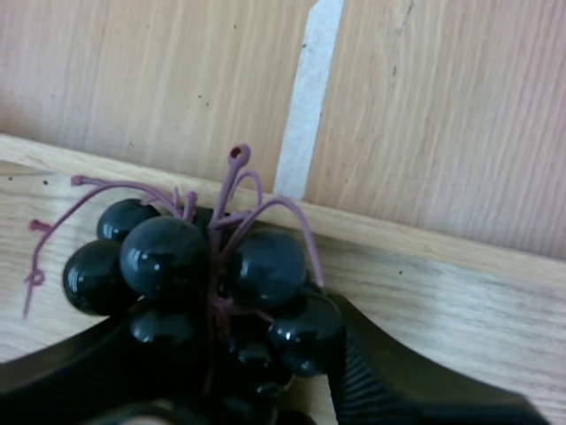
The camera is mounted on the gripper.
How far away does the spot at (23, 57) sit from the point where this was shot?
A. 0.7 in B. 1.4 in C. 5.5 in D. 2.7 in
C
how far is it the spot at (279, 328) to the spot at (23, 57)
A. 10.1 in B. 6.0 in
B
How much distance separates the camera from the spot at (509, 66)?
A. 2.7 in B. 4.7 in
B
Depth comparison between the spot at (390, 189) and the spot at (519, 270): which is farther?
A. the spot at (519, 270) B. the spot at (390, 189)
B
In this picture, how far from the camera is the spot at (216, 204)?
A. 2.7 in B. 4.1 in
B
Which of the spot at (279, 328) and the spot at (61, 294) is the camera farther from?
A. the spot at (61, 294) B. the spot at (279, 328)
A
Find the real distance, not the image one, between the spot at (61, 294) and the spot at (509, 66).
A. 15.0 in B. 7.4 in
B
